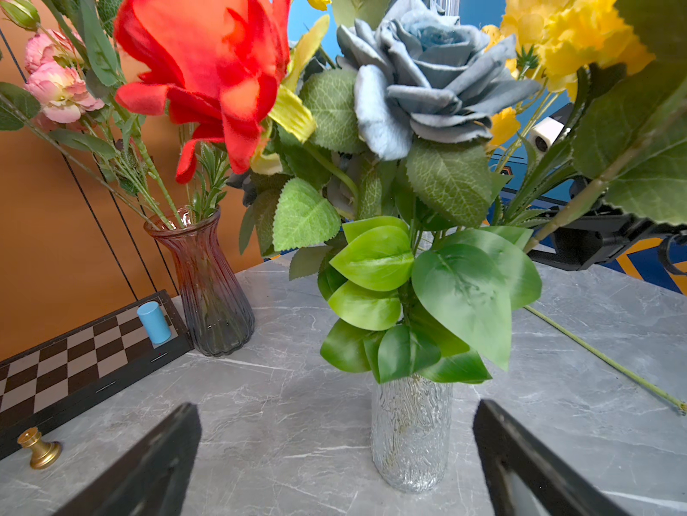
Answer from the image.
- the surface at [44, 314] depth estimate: 51.7 cm
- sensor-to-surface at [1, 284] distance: 46.9 cm
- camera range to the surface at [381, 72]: 13.0 cm
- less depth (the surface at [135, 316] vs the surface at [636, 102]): the surface at [636, 102]
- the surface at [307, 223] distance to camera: 14.3 cm
